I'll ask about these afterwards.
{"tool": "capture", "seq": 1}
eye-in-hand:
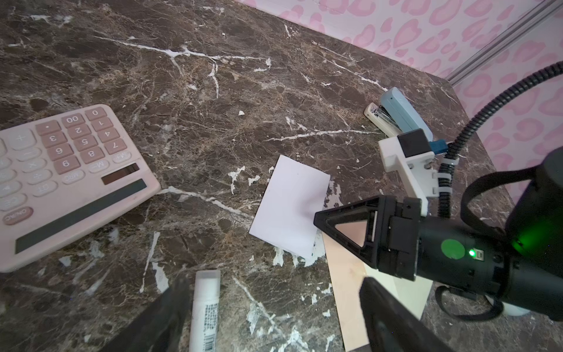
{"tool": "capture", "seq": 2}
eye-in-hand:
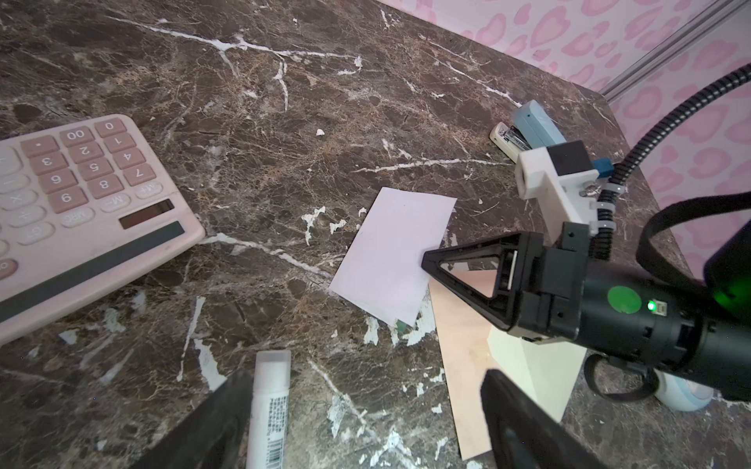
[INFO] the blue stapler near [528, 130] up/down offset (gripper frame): Up by 43mm
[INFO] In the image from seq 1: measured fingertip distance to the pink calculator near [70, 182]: 221mm
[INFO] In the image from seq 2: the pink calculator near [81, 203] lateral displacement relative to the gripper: Left by 195mm
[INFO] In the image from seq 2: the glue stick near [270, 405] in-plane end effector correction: Left by 63mm, down by 91mm
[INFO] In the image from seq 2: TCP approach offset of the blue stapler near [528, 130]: 343mm
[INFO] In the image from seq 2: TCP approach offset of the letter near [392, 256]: 165mm
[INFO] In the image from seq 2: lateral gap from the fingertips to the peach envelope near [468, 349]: Right by 110mm
